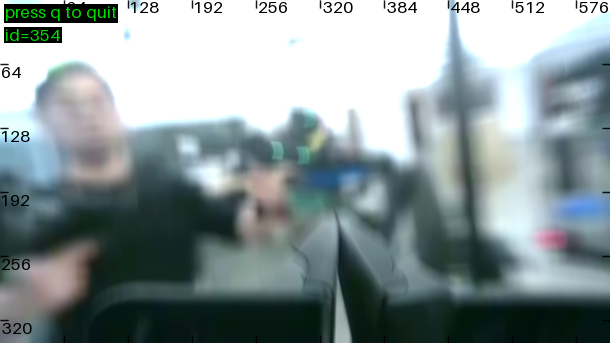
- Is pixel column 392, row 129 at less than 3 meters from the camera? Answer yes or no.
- No.
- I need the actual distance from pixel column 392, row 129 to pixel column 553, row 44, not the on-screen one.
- Around 1.96 meters.
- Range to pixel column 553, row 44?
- Around 3.39 meters.
